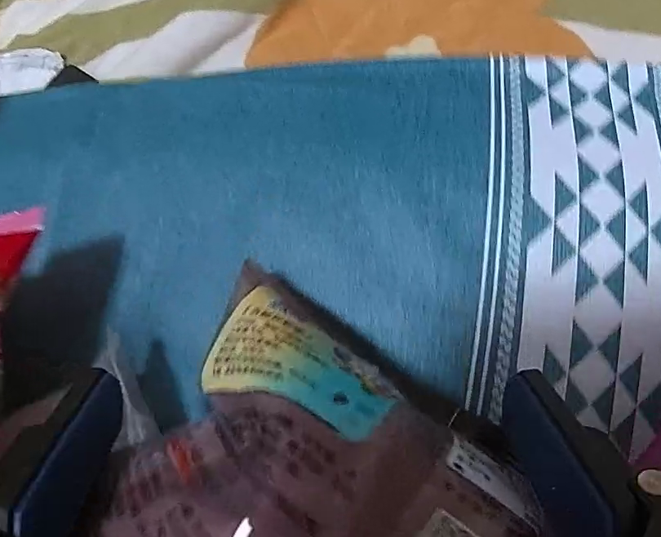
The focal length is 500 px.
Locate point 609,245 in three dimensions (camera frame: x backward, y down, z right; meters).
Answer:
(-0.116, -0.005, 0.073)

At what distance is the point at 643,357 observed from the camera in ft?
0.36

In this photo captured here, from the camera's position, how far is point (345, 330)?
131 millimetres

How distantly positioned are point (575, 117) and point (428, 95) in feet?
0.15

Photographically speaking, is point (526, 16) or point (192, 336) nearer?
point (192, 336)

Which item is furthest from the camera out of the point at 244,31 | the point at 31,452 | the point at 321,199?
the point at 244,31

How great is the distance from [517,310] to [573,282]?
0.02 m

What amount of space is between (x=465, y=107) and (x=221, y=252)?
0.274 ft

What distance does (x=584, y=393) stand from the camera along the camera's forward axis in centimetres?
11.1

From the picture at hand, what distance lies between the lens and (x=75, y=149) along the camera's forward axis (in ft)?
0.56

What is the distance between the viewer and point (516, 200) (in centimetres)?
12.6

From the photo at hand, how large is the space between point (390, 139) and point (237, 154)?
0.05 m

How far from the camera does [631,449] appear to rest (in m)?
0.10

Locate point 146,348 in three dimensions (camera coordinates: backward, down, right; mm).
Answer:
(-145, 25, -56)

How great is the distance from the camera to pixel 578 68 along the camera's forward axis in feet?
0.43

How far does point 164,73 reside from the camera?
0.37 m

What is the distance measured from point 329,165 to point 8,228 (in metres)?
0.09

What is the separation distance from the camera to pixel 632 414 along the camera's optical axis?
0.349ft

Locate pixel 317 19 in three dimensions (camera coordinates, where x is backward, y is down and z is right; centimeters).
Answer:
(-35.5, -19.2, -0.9)

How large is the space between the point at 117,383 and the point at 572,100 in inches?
5.56

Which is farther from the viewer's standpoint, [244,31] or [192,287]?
[244,31]

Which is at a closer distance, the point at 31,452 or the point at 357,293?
the point at 31,452

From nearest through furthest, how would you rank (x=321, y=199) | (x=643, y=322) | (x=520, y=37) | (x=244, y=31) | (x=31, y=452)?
(x=31, y=452) < (x=643, y=322) < (x=321, y=199) < (x=520, y=37) < (x=244, y=31)
